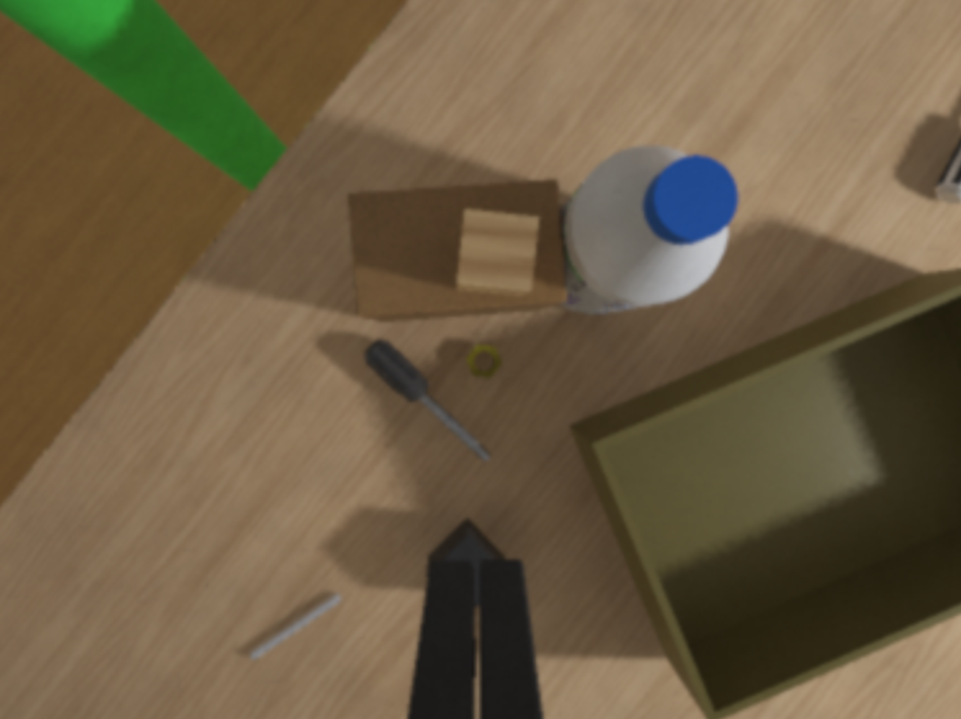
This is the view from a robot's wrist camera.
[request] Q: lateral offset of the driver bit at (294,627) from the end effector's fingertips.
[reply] My estimate is 11.3 centimeters left.
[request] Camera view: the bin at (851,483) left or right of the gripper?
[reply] Right for the bin at (851,483).
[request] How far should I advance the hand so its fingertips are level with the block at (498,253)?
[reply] 14.4 centimeters.
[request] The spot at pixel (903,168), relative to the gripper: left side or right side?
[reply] The spot at pixel (903,168)? right.
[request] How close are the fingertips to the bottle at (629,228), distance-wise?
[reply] 16.5 centimeters.
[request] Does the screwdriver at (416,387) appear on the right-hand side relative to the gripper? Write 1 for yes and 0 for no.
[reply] 0
